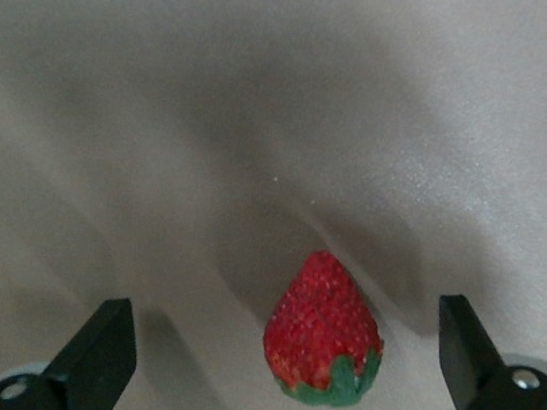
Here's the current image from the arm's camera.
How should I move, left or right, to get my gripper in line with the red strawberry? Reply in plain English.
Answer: Right, judging by the image.
